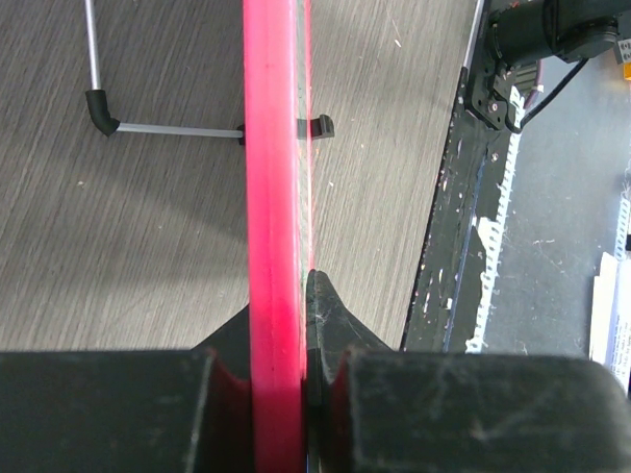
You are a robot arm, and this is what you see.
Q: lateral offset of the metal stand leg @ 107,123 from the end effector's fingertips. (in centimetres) 11.1 centimetres left
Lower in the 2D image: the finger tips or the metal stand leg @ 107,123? the finger tips
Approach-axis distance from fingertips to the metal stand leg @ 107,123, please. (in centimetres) about 13.2 centimetres
